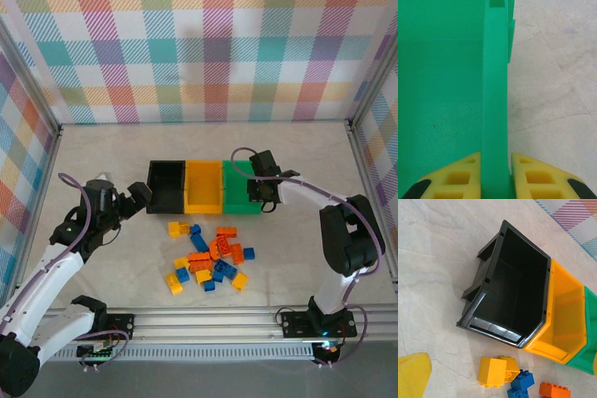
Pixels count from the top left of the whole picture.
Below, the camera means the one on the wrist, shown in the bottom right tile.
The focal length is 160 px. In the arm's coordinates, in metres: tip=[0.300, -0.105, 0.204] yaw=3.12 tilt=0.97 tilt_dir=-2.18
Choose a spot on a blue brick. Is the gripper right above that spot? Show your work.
Blue brick: pixel (521, 381)
Where the gripper would land: (429, 355)
Offset right in the image ≈ 0.143 m
Offset up in the image ≈ -0.045 m
Image right, in the arm's axes = (cos(yaw), sin(yaw)) = (cos(3.12), sin(3.12)) = (-1.000, 0.022)
Image up, in the arm's axes = (-sin(yaw), cos(yaw)) = (-0.022, -1.000)
Move = offset right · image right + offset up · image up = 0.143 · (-1.000, 0.022) + (-0.045) · (-0.022, -1.000) = (-0.142, 0.048) m
Target = tip + move = (0.300, -0.105) + (-0.142, 0.048) = (0.158, -0.057) m
Length of the move = √((-0.142)² + 0.048²) = 0.150 m
Lined up (within 0.02 m)? 0.150 ≥ 0.02, so no
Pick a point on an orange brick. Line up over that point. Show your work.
Orange brick: pixel (554, 390)
Where the gripper would land: (429, 355)
Offset right in the image ≈ 0.230 m
Offset up in the image ≈ -0.072 m
Image right, in the arm's axes = (cos(yaw), sin(yaw)) = (cos(3.12), sin(3.12)) = (-1.000, 0.022)
Image up, in the arm's axes = (-sin(yaw), cos(yaw)) = (-0.022, -1.000)
Move = offset right · image right + offset up · image up = 0.230 · (-1.000, 0.022) + (-0.072) · (-0.022, -1.000) = (-0.228, 0.077) m
Target = tip + move = (0.300, -0.105) + (-0.228, 0.077) = (0.072, -0.028) m
Length of the move = √((-0.228)² + 0.077²) = 0.241 m
Lined up to begin with (within 0.02 m)? 0.241 ≥ 0.02, so no
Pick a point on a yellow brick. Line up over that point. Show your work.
Yellow brick: pixel (493, 371)
Where the gripper would land: (429, 355)
Offset right in the image ≈ 0.086 m
Offset up in the image ≈ -0.025 m
Image right, in the arm's axes = (cos(yaw), sin(yaw)) = (cos(3.12), sin(3.12)) = (-1.000, 0.022)
Image up, in the arm's axes = (-sin(yaw), cos(yaw)) = (-0.022, -1.000)
Move = offset right · image right + offset up · image up = 0.086 · (-1.000, 0.022) + (-0.025) · (-0.022, -1.000) = (-0.085, 0.027) m
Target = tip + move = (0.300, -0.105) + (-0.085, 0.027) = (0.215, -0.078) m
Length of the move = √((-0.085)² + 0.027²) = 0.089 m
Lined up to begin with (within 0.02 m)? 0.089 ≥ 0.02, so no
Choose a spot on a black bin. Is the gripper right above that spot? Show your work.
Black bin: pixel (513, 290)
Where the gripper would land: (429, 355)
Offset right in the image ≈ 0.144 m
Offset up in the image ≈ 0.127 m
Image right, in the arm's axes = (cos(yaw), sin(yaw)) = (cos(3.12), sin(3.12)) = (-1.000, 0.022)
Image up, in the arm's axes = (-sin(yaw), cos(yaw)) = (-0.022, -1.000)
Move = offset right · image right + offset up · image up = 0.144 · (-1.000, 0.022) + 0.127 · (-0.022, -1.000) = (-0.147, -0.124) m
Target = tip + move = (0.300, -0.105) + (-0.147, -0.124) = (0.153, -0.229) m
Length of the move = √((-0.147)² + (-0.124)²) = 0.192 m
Lined up (within 0.02 m)? 0.192 ≥ 0.02, so no
